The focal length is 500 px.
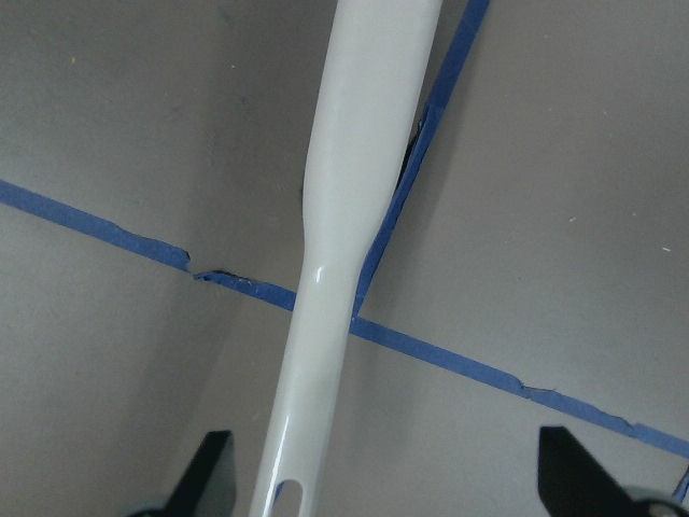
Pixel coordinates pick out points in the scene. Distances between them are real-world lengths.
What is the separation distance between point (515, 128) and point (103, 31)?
0.200 meters

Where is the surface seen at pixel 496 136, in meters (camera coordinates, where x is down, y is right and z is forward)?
(-0.060, 0.074, 0.253)

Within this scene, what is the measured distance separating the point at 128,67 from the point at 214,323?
5.02 inches

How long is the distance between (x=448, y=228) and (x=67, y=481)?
0.238m

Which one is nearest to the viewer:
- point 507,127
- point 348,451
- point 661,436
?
point 507,127

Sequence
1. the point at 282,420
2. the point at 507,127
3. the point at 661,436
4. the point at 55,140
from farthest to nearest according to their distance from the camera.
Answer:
the point at 661,436, the point at 507,127, the point at 55,140, the point at 282,420

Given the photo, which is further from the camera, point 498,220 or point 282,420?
point 498,220

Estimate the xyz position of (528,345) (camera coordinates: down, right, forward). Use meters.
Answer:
(0.050, 0.098, 0.275)

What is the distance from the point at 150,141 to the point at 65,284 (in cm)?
8.1

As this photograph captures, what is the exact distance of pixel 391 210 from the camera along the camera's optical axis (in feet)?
0.826

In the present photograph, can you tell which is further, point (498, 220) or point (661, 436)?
point (661, 436)

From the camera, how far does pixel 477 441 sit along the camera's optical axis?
28.1 centimetres

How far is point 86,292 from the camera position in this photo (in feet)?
0.794

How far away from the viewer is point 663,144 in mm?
264

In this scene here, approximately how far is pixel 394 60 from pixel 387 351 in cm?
14.6

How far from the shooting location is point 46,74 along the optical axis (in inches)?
8.79

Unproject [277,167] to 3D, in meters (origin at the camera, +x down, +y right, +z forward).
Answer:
(-0.043, -0.036, 0.242)

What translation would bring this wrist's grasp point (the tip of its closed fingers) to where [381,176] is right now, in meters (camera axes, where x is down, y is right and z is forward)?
(-0.091, 0.001, 0.038)

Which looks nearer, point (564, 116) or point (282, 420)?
point (282, 420)

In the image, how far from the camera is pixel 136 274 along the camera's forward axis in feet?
0.798

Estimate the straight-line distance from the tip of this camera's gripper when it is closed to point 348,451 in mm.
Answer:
124

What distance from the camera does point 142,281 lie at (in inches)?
9.62

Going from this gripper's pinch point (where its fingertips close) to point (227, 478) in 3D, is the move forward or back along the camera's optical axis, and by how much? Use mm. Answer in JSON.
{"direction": "back", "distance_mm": 23}

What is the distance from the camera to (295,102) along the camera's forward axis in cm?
23.8

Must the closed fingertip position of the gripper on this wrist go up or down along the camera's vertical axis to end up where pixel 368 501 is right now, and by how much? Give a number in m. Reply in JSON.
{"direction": "down", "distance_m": 0.079}

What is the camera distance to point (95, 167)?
0.233 meters
